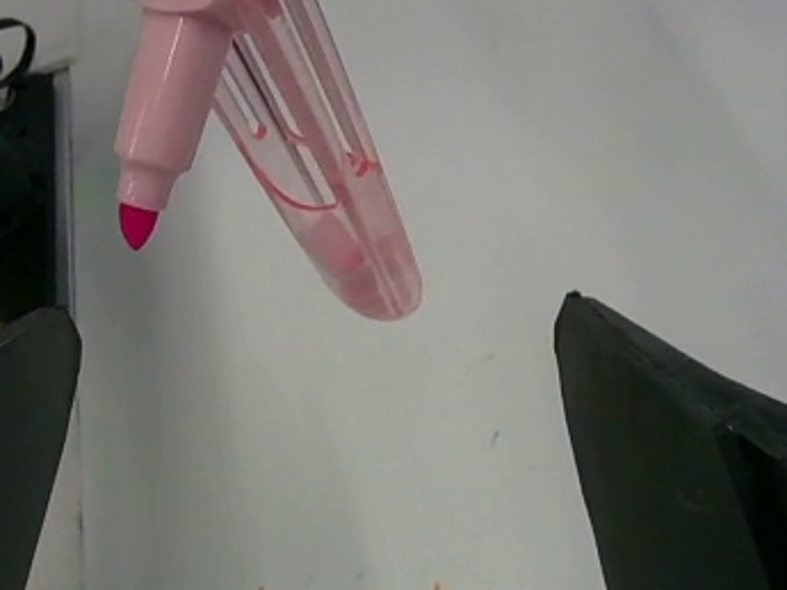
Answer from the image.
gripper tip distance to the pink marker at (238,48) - 50 millimetres
